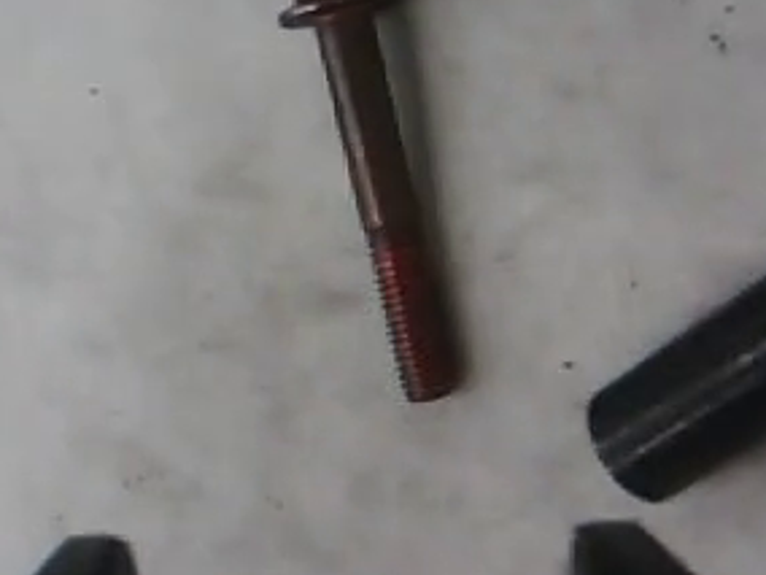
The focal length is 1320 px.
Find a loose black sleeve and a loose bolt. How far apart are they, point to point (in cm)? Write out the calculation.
Loose black sleeve: at (724, 384), depth ≈ 16.7 cm
Loose bolt: at (370, 174), depth ≈ 21.2 cm
Difference across the image ≈ 5.3 cm
Depth difference = 21.2 − 16.7 = 4.5 cm
Straight-line distance = √(difference across the image² + depth difference²) = √(5.3² + 4.5²) = 7.0 cm
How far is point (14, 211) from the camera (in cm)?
29.2
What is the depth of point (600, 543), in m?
0.112
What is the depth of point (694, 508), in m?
0.189
